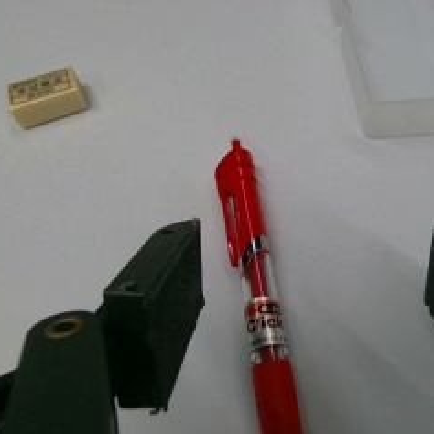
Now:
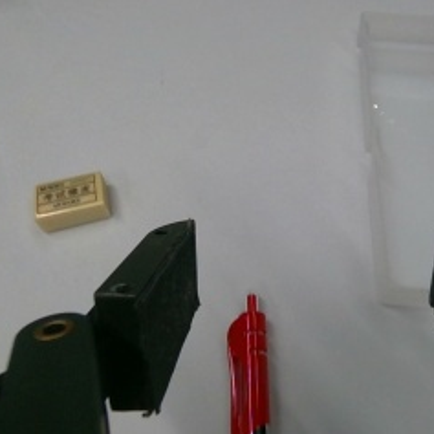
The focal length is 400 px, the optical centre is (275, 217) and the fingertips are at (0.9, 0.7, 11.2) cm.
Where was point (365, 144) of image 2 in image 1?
[335, 21]
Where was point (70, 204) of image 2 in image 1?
[44, 93]
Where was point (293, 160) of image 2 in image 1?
[265, 42]
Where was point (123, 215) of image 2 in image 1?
[100, 105]
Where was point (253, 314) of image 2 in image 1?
[241, 151]
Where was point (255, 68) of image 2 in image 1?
out of view
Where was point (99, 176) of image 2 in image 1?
[71, 70]
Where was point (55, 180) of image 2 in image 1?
[27, 78]
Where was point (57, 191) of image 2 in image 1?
[30, 85]
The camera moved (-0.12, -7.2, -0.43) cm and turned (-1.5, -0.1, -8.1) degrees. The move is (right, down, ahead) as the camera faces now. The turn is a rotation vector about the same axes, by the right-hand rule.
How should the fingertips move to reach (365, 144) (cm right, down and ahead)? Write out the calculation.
Same point in image 1: (335, 21)
Lens distortion: small
Corrected for the turn = (335, 21) rotated by (1.5, 0.1, 8.1) degrees = (365, 18)
Disparity in y = 18 − 144 = -126 px
Pixels from centre = 18 − 217 = -199 px
Depth = (focal length × move down − pixels from centre × move ahead) / disparity = (400 × (-7.2) − (-199) × (-0.43)) / (-126) = (-2880 − 85.57) / (-126) = -2965.57 / (-126) = 23.5 cm
Right of the camera = (x − centre x) × depth / focal length = (365 − 275) × 23.5 / 400 = 5.3 cm
Down from the camera = (y − centre y) × depth / focal length = (144 − 217) × 23.5 / 400 = -4.3 cm
Offset = (right, down, depth) − fingertips = (5.3, -4.3, 23.5) − (0.9, 0.7, 11.2) = (4.4, -5.0, 12.3) cm
Between the fingers? no
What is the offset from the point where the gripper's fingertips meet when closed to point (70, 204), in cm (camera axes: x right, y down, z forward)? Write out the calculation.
Same point in image 1: (44, 93)
Lens distortion: small
Corrected for the turn = (44, 93) rotated by (1.5, 0.1, 8.1) degrees = (63, 50)
Disparity in y = 50 − 204 = -154 px
Pixels from centre = 50 − 217 = -167 px
Depth = (focal length × move down − pixels from centre × move ahead) / disparity = (400 × (-7.2) − (-167) × (-0.43)) / (-154) = (-2880 − 71.81) / (-154) = -2951.81 / (-154) = 19.2 cm
Right of the camera = (x − centre x) × depth / focal length = (70 − 275) × 19.2 / 400 = -9.8 cm
Down from the camera = (y − centre y) × depth / focal length = (204 − 217) × 19.2 / 400 = -0.6 cm
Offset = (right, down, depth) − fingertips = (-9.8, -0.6, 19.2) − (0.9, 0.7, 11.2) = (-10.7, -1.3, 8.0) cm
Between the fingers? no
